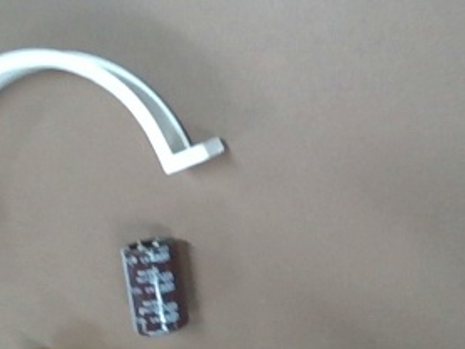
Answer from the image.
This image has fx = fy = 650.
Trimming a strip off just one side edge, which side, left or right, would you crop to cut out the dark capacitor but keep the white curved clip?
right
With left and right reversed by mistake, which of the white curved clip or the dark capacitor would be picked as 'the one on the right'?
the white curved clip
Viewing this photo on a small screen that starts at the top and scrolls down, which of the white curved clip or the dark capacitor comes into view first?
the white curved clip
